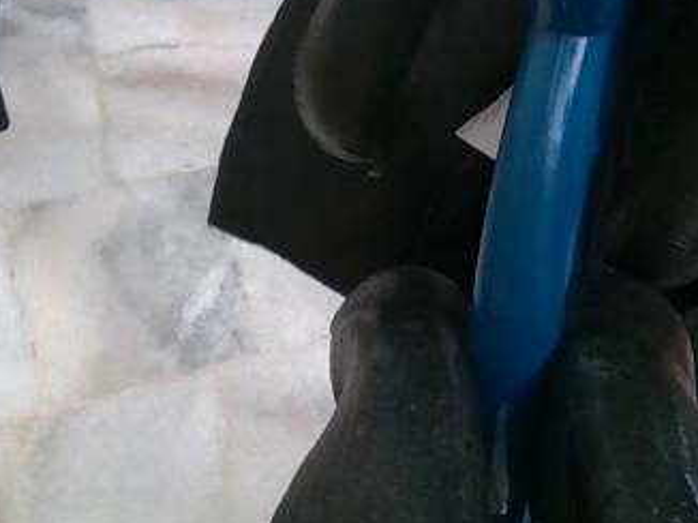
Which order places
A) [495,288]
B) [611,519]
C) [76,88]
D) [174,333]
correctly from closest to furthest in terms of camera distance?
[611,519] → [495,288] → [174,333] → [76,88]

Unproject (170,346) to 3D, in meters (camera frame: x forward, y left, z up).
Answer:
(0.892, 0.180, -0.088)

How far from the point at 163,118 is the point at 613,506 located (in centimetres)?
102.3

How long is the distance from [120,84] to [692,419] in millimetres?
1060

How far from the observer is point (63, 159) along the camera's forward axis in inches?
39.55

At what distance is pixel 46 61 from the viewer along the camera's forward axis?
106.7 cm

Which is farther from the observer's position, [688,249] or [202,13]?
[202,13]

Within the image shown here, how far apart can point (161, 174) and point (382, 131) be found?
3.048 ft

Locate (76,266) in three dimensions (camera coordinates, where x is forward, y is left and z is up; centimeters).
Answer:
(93.6, 28.7, -0.7)

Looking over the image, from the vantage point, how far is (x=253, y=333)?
90.2 centimetres

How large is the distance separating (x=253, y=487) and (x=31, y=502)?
0.20 meters

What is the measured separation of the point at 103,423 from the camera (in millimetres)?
846

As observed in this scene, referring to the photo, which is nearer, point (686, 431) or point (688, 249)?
point (686, 431)

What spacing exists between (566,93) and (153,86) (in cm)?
103.2

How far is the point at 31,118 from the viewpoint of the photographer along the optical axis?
1.03m

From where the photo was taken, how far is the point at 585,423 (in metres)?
0.07

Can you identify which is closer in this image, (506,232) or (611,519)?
(611,519)

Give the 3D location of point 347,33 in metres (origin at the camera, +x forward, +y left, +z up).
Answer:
(0.094, 0.000, 0.025)

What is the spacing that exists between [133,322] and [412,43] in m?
0.84

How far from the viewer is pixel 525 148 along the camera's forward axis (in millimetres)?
81

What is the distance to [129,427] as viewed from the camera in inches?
33.30

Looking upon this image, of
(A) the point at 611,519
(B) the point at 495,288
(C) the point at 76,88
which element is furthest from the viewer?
(C) the point at 76,88

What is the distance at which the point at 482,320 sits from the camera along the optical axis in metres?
0.08
